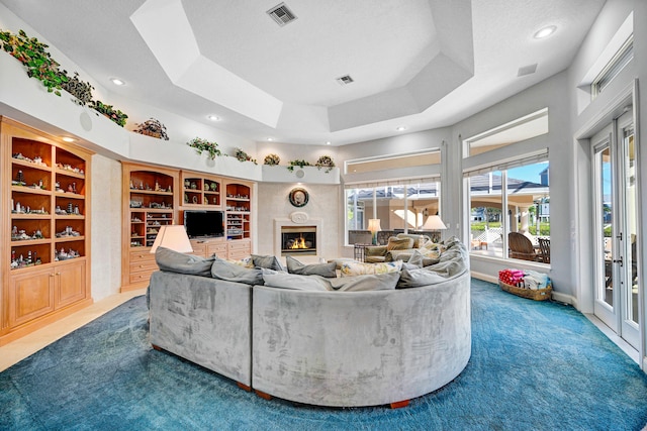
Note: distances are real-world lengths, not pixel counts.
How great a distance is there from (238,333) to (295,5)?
3.62 meters

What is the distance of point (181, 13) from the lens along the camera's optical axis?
349 centimetres

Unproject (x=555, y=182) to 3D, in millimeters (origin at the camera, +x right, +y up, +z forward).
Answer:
(3473, 499, 4129)

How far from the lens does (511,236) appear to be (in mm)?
5176

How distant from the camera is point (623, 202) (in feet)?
9.19

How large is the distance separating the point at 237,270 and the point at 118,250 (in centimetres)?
387

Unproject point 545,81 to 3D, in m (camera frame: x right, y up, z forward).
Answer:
(3.40, 2.06, 4.23)

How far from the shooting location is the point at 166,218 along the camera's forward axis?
18.2 ft

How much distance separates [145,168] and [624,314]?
7.08m

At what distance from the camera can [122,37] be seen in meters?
3.31

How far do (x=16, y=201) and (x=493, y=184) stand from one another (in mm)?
7513

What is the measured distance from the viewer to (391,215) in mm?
7672

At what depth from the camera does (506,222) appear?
5258 mm

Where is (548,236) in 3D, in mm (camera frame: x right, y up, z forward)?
(3705, -350, 4543)

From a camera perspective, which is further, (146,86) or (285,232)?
(285,232)

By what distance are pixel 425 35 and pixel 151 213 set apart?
224 inches

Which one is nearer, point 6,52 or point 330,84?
point 6,52

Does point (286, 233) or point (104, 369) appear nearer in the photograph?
point (104, 369)

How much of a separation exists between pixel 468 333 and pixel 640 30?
2.82 meters

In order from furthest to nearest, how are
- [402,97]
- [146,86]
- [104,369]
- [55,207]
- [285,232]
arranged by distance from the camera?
[285,232] > [402,97] > [146,86] > [55,207] > [104,369]

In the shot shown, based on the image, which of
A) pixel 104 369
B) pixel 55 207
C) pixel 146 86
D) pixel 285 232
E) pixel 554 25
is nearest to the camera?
pixel 104 369

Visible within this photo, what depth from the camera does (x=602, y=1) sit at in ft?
8.93

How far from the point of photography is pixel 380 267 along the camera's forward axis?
222cm
